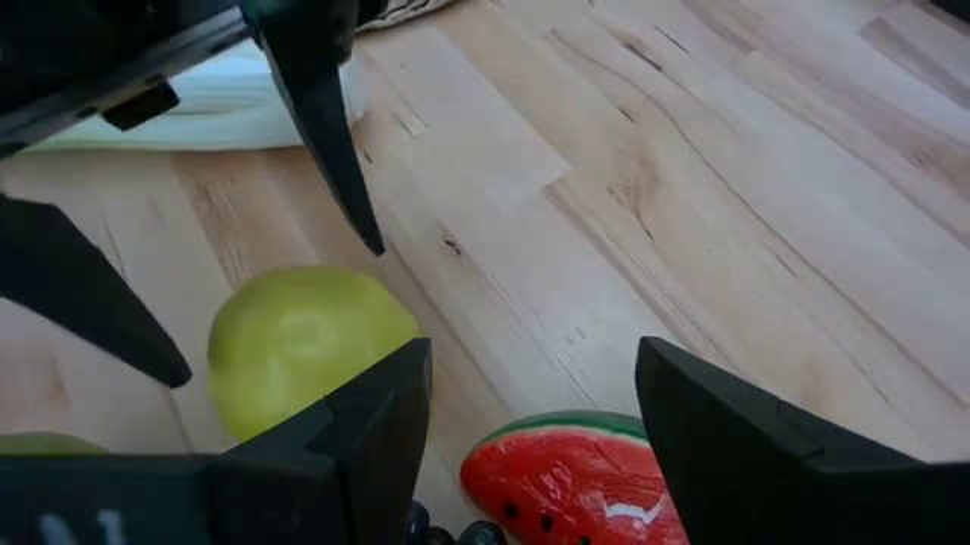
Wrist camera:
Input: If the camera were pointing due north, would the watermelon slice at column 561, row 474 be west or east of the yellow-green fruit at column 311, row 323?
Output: east
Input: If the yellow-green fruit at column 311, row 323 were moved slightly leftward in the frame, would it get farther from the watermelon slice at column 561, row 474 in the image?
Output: yes
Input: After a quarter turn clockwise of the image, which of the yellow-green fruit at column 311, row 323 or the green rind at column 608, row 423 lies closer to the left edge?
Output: the green rind
